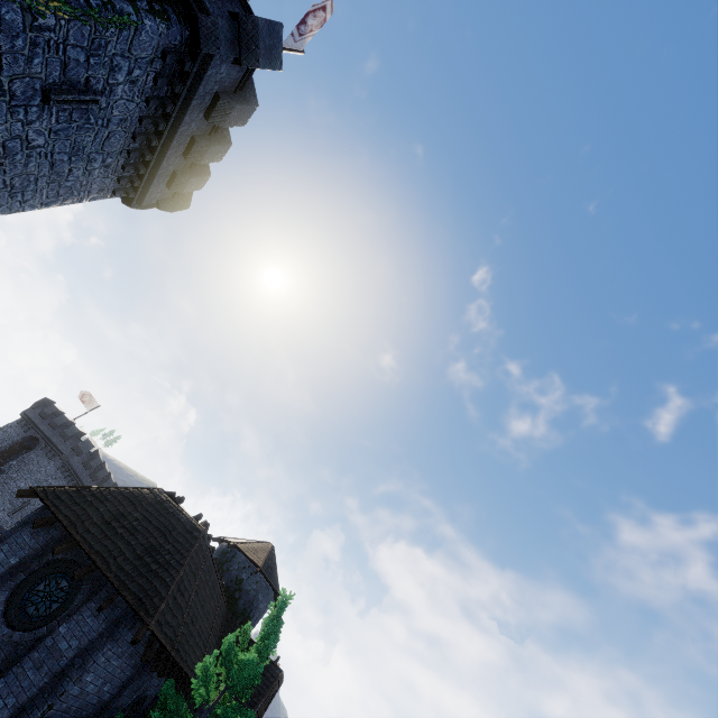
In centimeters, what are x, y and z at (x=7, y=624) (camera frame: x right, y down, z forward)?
(-1056, 797, 1078)

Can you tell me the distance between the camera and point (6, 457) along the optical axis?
42438 millimetres

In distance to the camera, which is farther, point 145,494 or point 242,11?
point 145,494

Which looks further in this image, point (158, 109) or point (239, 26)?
point (158, 109)

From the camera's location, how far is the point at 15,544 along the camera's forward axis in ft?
39.2

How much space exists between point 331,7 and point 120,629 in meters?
23.7

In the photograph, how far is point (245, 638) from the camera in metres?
13.7

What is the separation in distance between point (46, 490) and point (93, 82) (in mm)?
13992

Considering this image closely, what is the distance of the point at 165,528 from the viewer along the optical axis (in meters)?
14.0

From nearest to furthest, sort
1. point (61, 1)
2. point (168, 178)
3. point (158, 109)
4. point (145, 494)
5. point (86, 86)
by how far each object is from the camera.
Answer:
point (61, 1) → point (86, 86) → point (158, 109) → point (145, 494) → point (168, 178)

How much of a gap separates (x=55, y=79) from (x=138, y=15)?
302 cm

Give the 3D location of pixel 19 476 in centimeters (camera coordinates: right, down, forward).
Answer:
(-3778, 1305, 3997)

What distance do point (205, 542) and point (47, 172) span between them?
15.9m

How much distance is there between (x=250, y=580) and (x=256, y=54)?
89.7ft

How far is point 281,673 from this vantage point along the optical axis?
20.7 meters

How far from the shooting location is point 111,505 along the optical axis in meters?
13.9

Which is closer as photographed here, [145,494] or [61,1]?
[61,1]

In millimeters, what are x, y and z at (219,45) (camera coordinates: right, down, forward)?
(-4526, -10161, 11633)

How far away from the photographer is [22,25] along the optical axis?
865 centimetres

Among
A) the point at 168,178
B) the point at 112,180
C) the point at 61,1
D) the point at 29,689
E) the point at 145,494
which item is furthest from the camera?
the point at 168,178

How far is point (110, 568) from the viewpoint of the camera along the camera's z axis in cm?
1170

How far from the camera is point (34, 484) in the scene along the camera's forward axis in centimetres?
4066

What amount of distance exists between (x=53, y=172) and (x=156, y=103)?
16.1 ft
